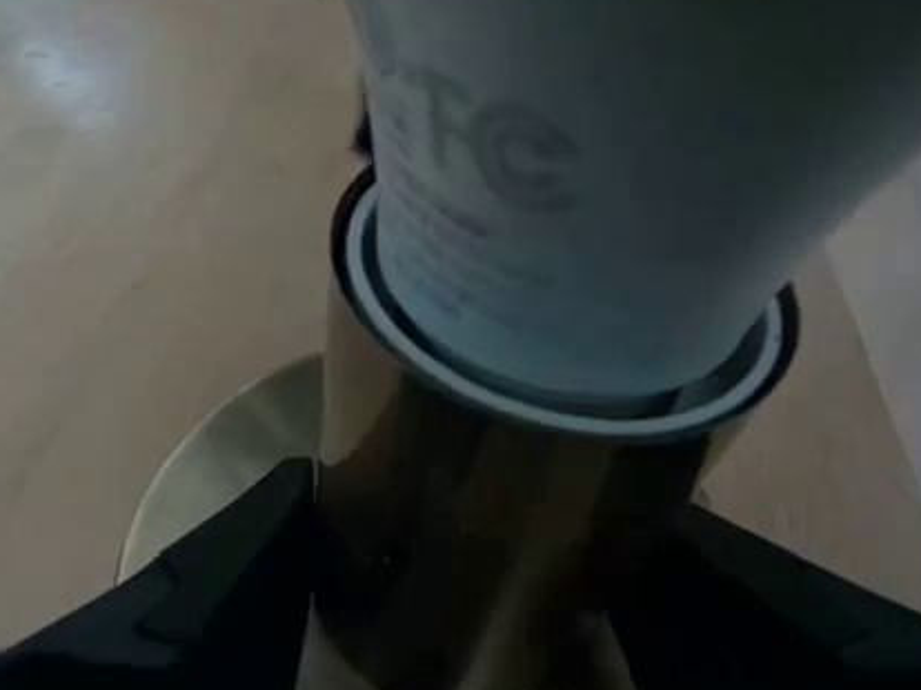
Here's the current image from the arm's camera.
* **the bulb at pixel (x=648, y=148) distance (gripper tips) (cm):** 7.3
